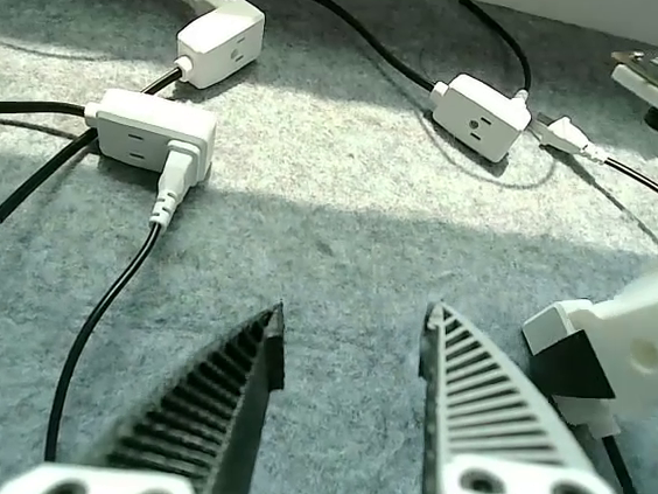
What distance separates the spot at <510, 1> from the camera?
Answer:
0.430 meters
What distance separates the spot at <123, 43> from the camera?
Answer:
0.283 meters
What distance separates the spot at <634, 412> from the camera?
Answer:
0.195 meters
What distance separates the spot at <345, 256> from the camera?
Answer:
0.249 meters
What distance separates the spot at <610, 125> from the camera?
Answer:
0.381 meters
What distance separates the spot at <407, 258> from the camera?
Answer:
0.260 meters
